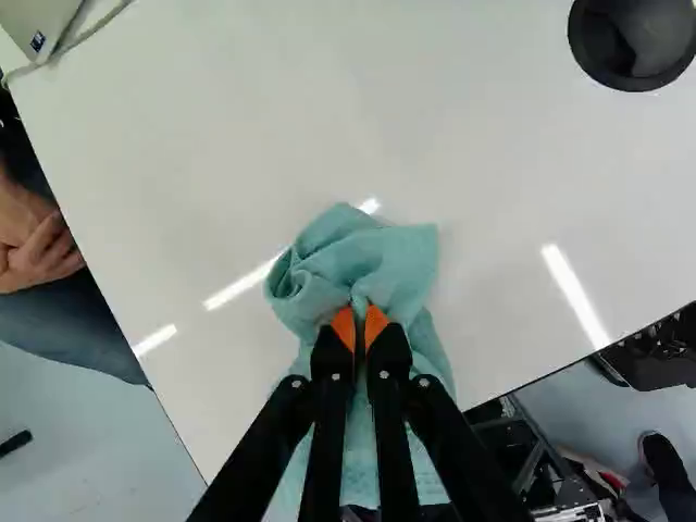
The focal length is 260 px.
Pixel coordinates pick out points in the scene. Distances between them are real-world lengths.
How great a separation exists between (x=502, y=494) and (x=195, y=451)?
0.289 meters

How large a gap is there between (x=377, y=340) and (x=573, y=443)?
4.055 ft

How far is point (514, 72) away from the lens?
0.186 meters

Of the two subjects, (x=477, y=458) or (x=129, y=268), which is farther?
(x=129, y=268)

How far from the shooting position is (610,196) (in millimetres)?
179

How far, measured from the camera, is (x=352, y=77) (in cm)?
20.7

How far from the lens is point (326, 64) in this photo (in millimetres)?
211

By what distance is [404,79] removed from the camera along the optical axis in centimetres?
20.0

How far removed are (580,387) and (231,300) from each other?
1180 mm

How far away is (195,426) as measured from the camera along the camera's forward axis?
0.253 metres

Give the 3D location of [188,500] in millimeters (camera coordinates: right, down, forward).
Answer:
(-830, 1126, 1240)

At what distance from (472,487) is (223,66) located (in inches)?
12.93

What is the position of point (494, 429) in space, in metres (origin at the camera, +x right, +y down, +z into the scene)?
(0.344, 0.400, 0.654)

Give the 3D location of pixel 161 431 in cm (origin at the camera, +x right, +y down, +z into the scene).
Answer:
(-95.2, 77.5, 123.8)

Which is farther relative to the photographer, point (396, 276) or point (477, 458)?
point (396, 276)

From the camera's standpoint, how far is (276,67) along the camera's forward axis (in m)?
0.218

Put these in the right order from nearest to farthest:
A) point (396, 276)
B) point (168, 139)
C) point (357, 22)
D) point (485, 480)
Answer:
point (485, 480) < point (396, 276) < point (357, 22) < point (168, 139)

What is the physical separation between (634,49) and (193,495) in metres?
1.914

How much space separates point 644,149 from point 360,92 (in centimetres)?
20.8

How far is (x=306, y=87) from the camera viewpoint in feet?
0.705

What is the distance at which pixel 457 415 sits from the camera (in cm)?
10.7

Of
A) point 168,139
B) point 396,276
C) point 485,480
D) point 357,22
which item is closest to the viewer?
point 485,480

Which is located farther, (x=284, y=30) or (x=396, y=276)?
(x=284, y=30)
